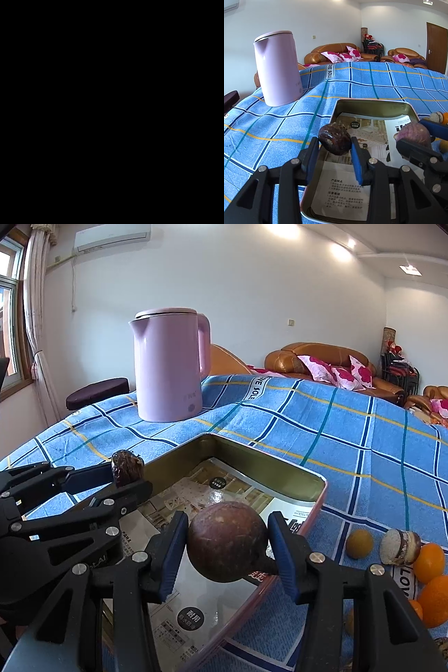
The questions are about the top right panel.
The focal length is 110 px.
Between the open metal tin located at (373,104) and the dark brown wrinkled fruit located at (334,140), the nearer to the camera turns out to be the dark brown wrinkled fruit.
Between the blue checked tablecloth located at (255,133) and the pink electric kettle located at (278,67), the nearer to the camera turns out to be the blue checked tablecloth.
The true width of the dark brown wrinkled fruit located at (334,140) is 0.028 meters.
